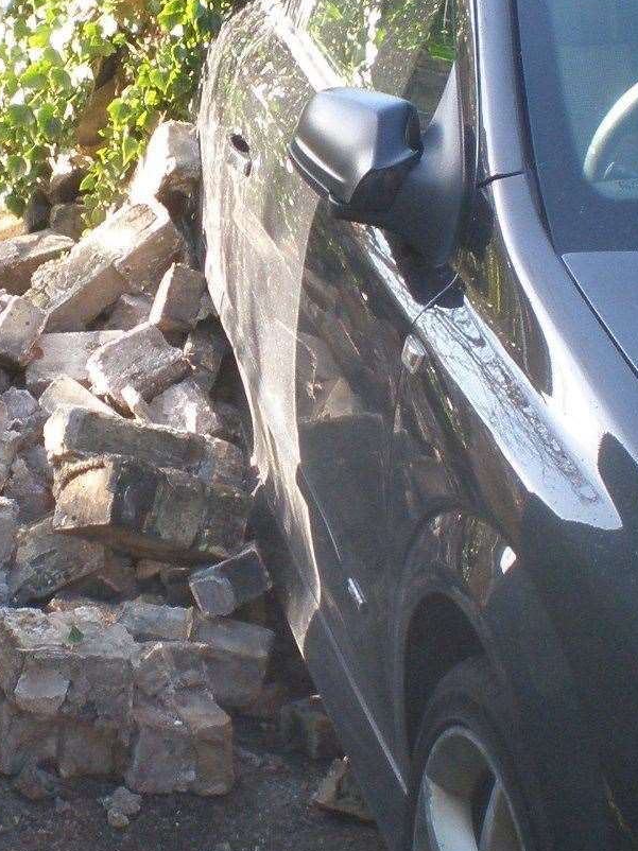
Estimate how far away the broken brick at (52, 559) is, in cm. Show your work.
Edges: (14, 557), (106, 557)
True span ≈ 21.5 cm
Span in the image = 106 - 14 = 92 px
Focal length ≈ 1730 px
Distance from the camera = focal length × true span / span in the image = 1730 × 21.5 / 92 = 404.3 cm
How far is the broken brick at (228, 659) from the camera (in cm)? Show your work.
Edges: (234, 619), (234, 711)
True span ≈ 20.1 cm
Span in the image = 711 - 619 = 92 px
Distance from the camera = focal length × true span / span in the image = 1730 × 20.1 / 92 = 378.0 cm
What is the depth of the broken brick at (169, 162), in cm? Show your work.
Edges: (191, 123), (165, 208)
True span ≈ 27.6 cm
Span in the image = √((191 - 165)² + (208 - 123)²) = 89 px
Distance from the camera = focal length × true span / span in the image = 1730 × 27.6 / 89 = 536.5 cm
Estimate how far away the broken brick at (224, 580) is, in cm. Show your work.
Edges: (193, 603), (266, 567)
True span ≈ 18.1 cm
Span in the image = √((266 - 193)² + (603 - 567)²) = 81 px
Distance from the camera = focal length × true span / span in the image = 1730 × 18.1 / 81 = 386.6 cm
